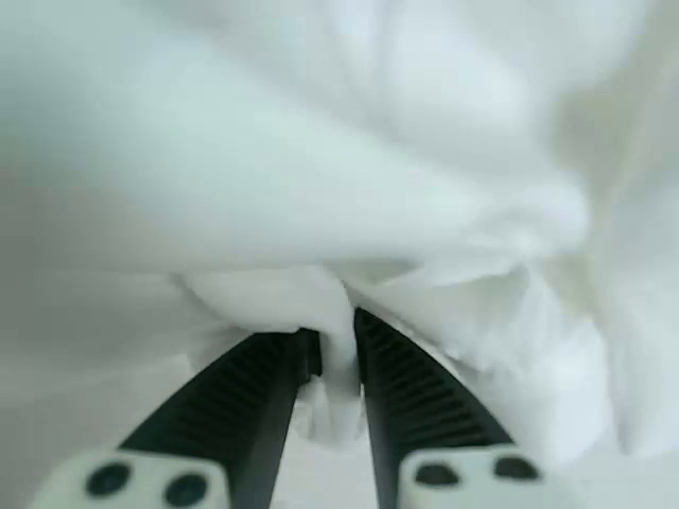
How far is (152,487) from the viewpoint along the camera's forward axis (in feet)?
0.234

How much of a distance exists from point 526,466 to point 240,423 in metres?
0.051

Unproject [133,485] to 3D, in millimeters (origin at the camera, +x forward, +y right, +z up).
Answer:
(71, -32, -34)

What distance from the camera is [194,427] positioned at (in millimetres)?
88

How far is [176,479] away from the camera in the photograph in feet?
0.239

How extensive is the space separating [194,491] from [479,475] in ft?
0.144

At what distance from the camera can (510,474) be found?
0.076 meters

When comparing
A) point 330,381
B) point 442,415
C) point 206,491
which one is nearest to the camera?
point 206,491

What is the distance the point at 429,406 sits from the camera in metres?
0.097

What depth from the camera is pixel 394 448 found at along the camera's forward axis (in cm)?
8.7

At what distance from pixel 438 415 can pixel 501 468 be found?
1.9 cm

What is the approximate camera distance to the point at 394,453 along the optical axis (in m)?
0.085

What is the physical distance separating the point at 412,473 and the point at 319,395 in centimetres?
5.8

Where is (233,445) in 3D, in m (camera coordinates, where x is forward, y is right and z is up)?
(0.085, -0.021, -0.034)

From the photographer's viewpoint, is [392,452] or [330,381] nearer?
[392,452]

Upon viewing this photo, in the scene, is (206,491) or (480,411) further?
(480,411)

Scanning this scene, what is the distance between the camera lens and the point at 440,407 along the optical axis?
97 millimetres

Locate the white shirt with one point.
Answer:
(340, 158)
